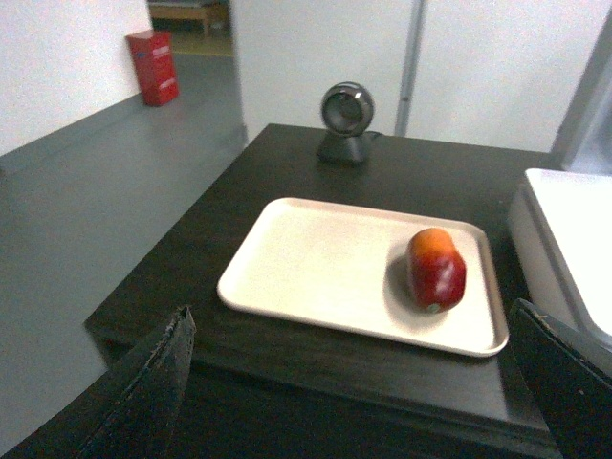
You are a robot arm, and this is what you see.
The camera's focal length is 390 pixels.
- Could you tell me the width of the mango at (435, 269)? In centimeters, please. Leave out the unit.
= 5.9
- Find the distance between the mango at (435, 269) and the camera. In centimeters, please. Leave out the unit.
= 38.5
